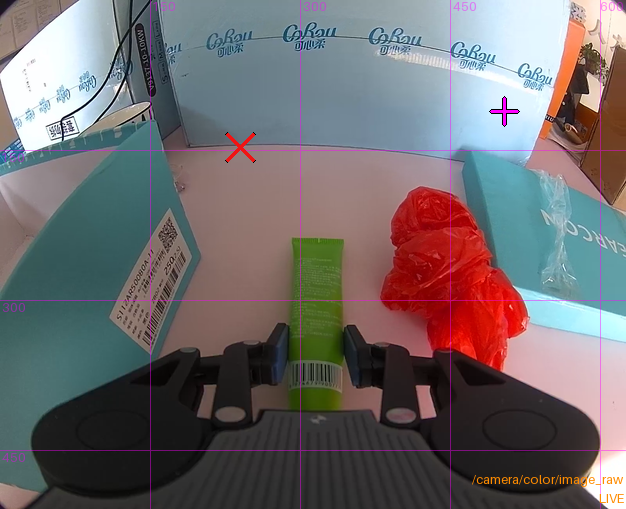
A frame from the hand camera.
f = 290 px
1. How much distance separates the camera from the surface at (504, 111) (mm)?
257
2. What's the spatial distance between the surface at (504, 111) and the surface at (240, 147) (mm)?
329
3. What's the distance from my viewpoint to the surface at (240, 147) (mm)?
339
